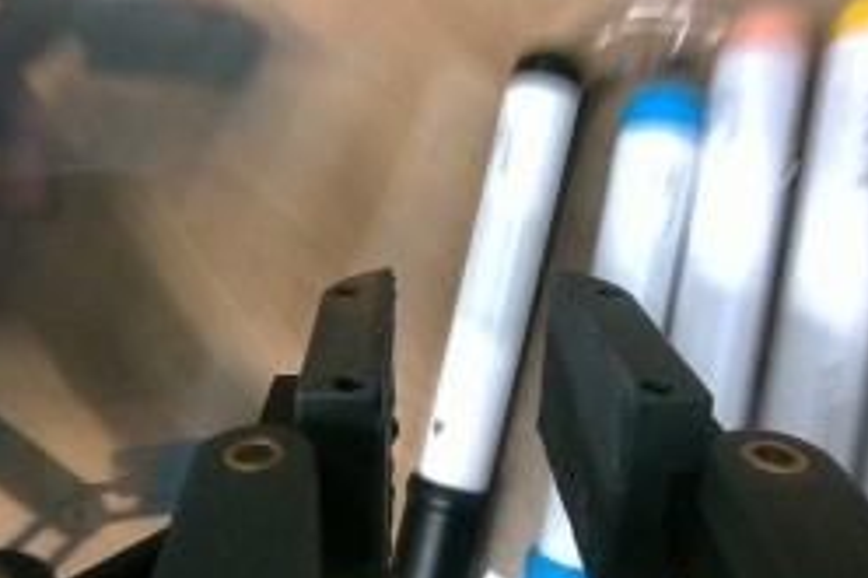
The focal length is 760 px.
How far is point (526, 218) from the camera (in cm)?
14.9
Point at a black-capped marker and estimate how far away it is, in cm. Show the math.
Position in the image: (495, 306)
Edge pixels: (442, 375), (514, 391)
Span in pixels = √((514 - 442)² + (391 - 375)²) = 74 px
True span ≈ 1.5 cm
Distance from the camera = focal length · true span / span in pixels = 760 · 1.5 / 74 = 15.4 cm
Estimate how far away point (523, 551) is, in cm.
15.9
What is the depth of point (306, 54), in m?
0.193
